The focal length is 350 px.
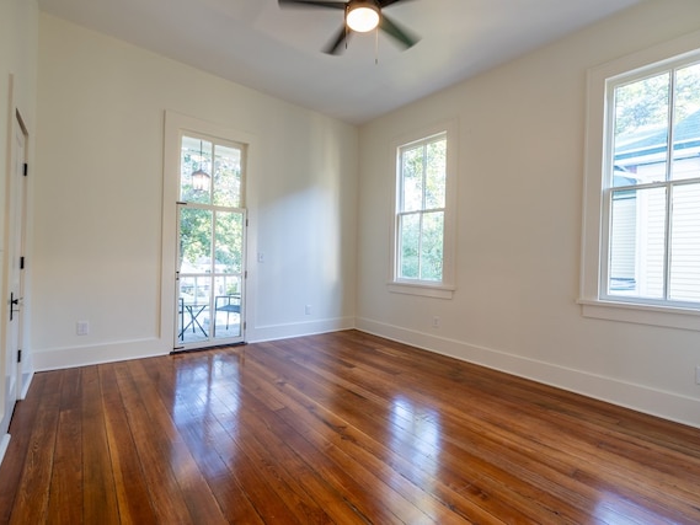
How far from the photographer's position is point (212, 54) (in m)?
3.70

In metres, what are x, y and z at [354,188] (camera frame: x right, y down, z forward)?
(0.07, -1.19, 5.62)

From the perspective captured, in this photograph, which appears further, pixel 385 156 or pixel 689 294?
pixel 385 156

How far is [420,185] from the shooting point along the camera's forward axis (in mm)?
4704

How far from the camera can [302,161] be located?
4986mm

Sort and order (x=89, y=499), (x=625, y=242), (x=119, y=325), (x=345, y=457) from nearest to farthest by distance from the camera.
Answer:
(x=89, y=499)
(x=345, y=457)
(x=625, y=242)
(x=119, y=325)

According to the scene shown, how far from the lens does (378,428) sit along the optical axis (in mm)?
2337

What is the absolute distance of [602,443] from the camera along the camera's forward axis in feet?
7.38

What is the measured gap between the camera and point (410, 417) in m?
2.51

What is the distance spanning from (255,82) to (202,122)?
0.84 metres

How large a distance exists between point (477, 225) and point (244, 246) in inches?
112

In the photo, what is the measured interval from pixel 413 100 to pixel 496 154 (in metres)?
1.50

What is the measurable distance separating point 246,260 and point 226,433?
8.43 ft

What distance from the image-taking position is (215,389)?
293 cm

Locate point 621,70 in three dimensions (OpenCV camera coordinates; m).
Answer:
(2.21, -1.56, 2.88)

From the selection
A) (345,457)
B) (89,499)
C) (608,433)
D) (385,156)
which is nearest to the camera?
(89,499)

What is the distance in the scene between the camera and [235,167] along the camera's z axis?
4419 mm

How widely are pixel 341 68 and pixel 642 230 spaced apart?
10.7 feet

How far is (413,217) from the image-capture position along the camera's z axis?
4757mm

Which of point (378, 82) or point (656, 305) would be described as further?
point (378, 82)

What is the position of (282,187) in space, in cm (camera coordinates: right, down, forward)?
(-94, -104, 479)

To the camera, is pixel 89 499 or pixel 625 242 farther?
pixel 625 242

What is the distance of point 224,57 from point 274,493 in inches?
159
